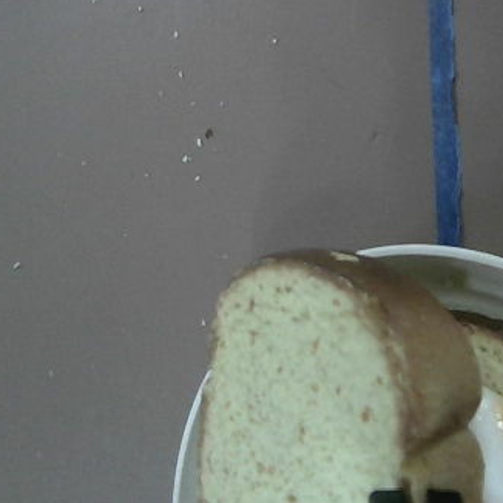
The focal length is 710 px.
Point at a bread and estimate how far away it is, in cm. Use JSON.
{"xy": [341, 397], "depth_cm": 14.9}
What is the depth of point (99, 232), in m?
0.342
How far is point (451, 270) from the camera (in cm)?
21.9
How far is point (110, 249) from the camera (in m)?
0.337
